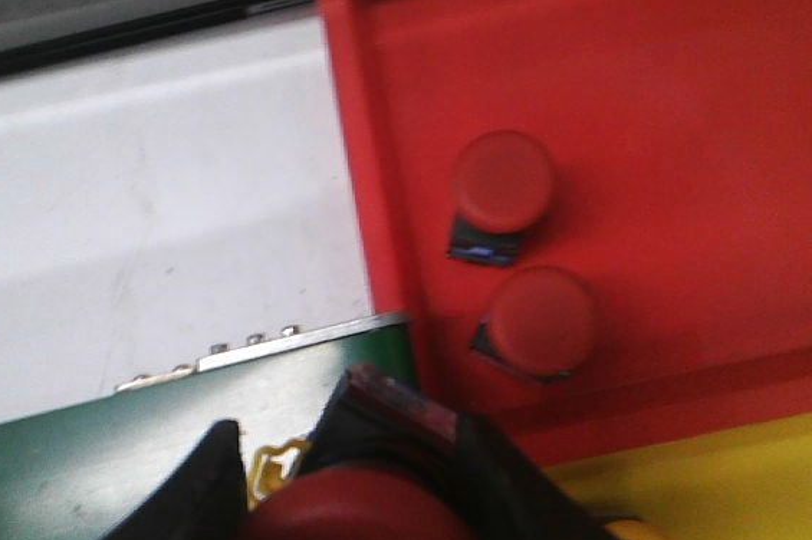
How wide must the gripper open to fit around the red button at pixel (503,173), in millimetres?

35

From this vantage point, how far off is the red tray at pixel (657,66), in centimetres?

33.7

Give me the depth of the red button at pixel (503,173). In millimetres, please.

256

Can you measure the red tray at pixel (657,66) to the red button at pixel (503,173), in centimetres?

13.6

